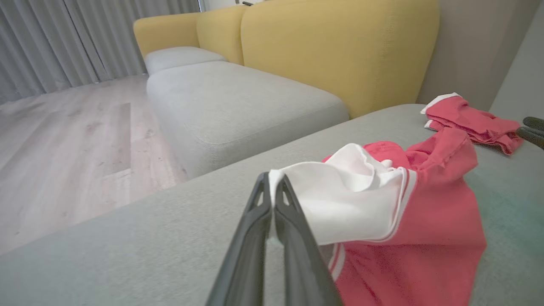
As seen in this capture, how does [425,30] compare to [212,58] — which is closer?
[425,30]

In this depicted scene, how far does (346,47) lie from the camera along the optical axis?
28.38 inches

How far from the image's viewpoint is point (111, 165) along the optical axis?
42.00 inches

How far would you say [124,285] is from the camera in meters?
0.210

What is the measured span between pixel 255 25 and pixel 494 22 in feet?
3.515

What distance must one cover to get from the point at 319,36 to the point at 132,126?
4.423 ft

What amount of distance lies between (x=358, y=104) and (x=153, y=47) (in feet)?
7.782

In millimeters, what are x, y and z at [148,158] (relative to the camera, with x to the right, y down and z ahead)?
(-659, -20, 1107)

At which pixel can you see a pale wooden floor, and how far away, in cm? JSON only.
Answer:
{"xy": [63, 148], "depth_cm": 123.5}

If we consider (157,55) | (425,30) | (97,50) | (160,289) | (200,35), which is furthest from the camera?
(97,50)

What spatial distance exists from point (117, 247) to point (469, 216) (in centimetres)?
39.0

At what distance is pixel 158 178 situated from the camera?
95.9cm

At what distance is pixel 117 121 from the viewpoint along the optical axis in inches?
60.29

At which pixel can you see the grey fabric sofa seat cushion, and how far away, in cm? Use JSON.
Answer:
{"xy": [127, 255], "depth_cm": 24.1}

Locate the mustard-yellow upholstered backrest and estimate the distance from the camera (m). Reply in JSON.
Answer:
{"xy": [339, 51], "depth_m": 0.750}

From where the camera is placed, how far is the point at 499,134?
0.365 m

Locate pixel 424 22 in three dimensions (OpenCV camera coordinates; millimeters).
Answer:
(482, -441, 631)

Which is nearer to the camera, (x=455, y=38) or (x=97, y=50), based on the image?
(x=455, y=38)

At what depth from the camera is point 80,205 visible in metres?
0.833

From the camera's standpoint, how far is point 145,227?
275 millimetres
